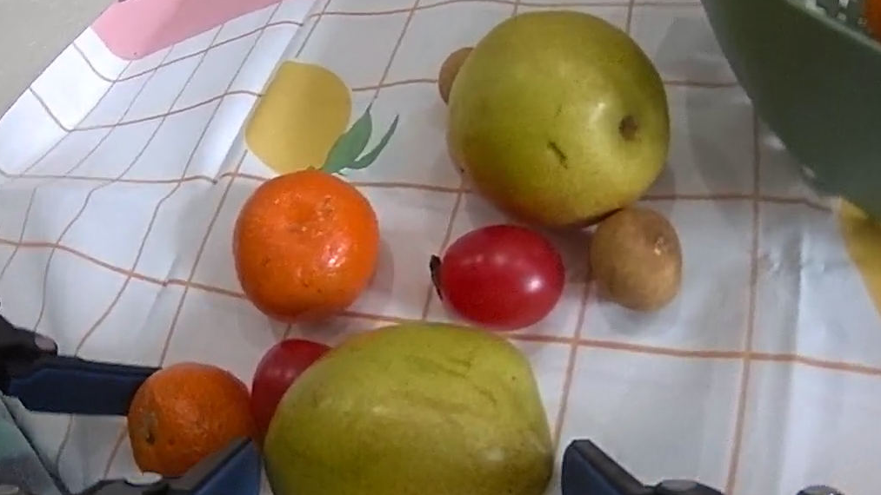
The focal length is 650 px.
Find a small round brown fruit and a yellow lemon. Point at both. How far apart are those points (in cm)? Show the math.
Small round brown fruit: at (637, 254), depth ~ 15.9 cm
Yellow lemon: at (303, 109), depth ~ 26.5 cm
Difference across the image ~ 12.3 cm
Depth difference = 26.5 - 15.9 = 10.6 cm
Total distance = sqrt(difference across the image**2 + depth difference**2) = sqrt(12.3**2 + 10.6**2) = 16.2 cm
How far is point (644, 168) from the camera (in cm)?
16.2
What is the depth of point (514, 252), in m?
0.173
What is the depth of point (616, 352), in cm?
17.1
